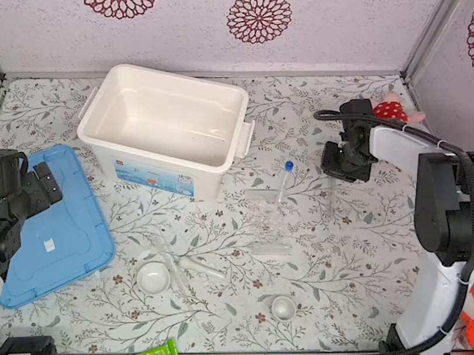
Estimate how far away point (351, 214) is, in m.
0.966
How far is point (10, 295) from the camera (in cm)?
85.1
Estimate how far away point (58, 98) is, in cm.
118.9
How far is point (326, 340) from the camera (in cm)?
80.7
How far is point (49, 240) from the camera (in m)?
0.918
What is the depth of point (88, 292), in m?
0.858
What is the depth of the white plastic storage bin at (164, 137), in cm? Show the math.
Endpoints: (154, 198), (173, 76)
Actual span: about 28.0 cm
Span in the image = sqrt((173 - 154)^2 + (198 - 76)^2) = 123 px
Focal length: about 440 px
Depth = focal length * actual span / span in the image = 440 * 28.0 / 123 = 100.2 cm
